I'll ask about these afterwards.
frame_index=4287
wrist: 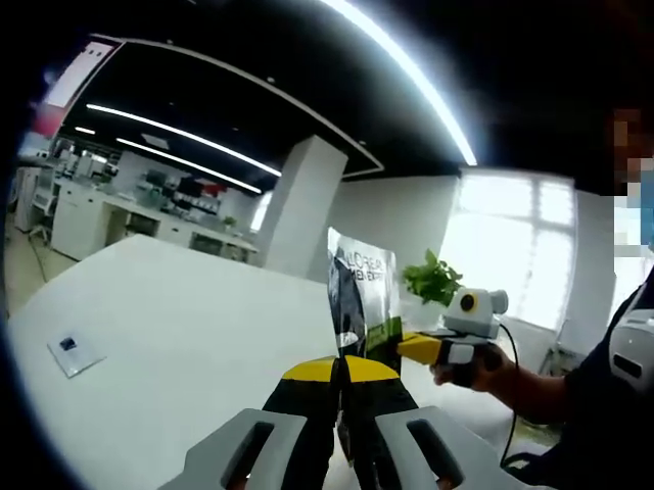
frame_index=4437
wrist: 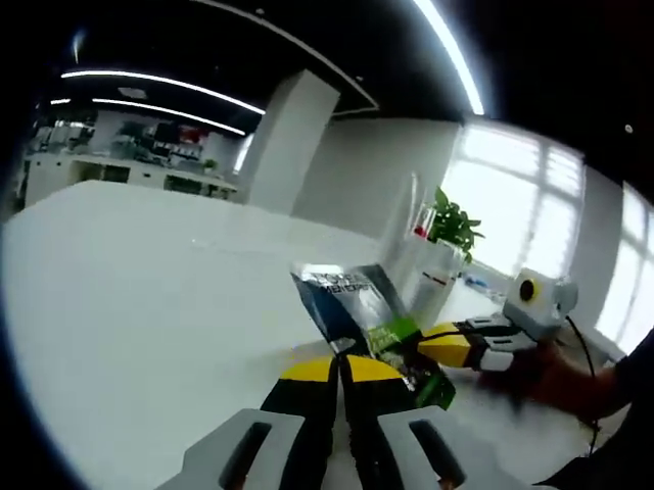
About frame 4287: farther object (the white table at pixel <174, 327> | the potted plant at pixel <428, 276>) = potted plant
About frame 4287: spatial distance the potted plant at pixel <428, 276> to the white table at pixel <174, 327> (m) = 1.08
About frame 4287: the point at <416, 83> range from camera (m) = 1.27
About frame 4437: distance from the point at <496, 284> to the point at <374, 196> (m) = 1.94
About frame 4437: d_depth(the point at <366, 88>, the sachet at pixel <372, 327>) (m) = 2.21
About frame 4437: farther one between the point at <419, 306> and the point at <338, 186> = point at <338, 186>
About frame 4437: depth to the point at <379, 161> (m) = 2.87
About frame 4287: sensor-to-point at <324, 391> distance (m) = 0.07
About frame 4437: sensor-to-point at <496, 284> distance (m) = 1.76
